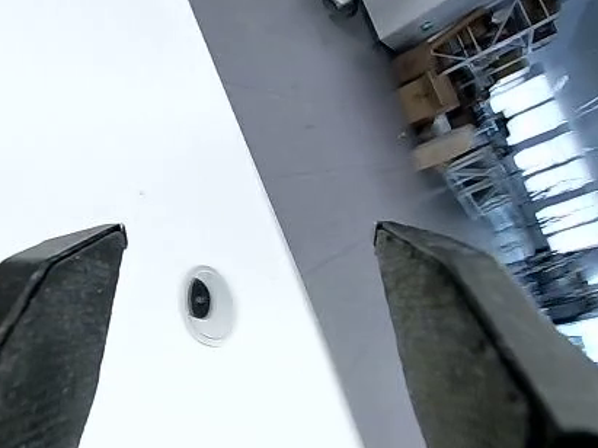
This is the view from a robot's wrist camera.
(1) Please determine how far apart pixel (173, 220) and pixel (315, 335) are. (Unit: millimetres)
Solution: 172
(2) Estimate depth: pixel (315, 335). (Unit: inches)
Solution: 15.7
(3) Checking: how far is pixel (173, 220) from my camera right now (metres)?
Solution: 0.306
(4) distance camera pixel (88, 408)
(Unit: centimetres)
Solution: 8.2
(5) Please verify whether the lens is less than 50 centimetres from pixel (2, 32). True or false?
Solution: true
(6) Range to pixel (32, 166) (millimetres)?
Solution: 225
